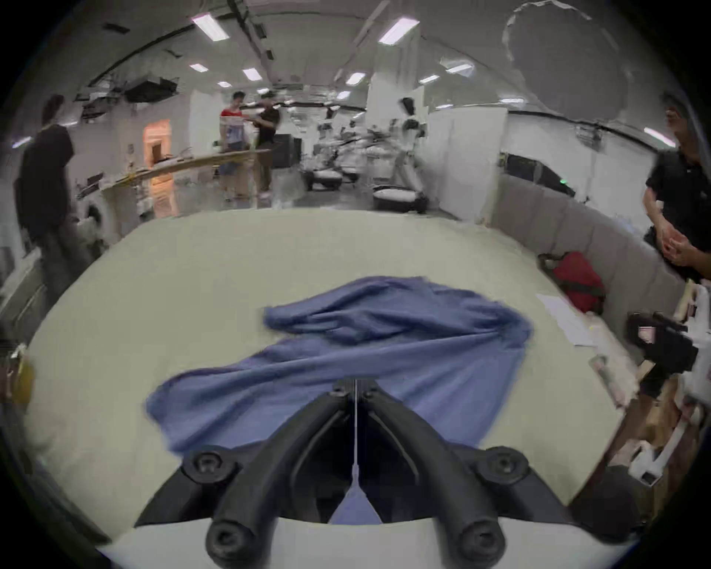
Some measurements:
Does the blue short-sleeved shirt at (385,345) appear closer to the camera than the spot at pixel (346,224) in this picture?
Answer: yep
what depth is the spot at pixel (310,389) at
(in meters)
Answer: Roughly 0.232 m.
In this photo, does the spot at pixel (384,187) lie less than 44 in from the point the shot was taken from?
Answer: nope
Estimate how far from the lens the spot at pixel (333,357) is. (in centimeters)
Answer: Around 26.1 cm.
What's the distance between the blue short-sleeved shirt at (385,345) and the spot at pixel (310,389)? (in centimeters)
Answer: About 12.4 cm, straight-line.
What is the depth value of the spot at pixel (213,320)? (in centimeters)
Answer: 30.9 cm or so.
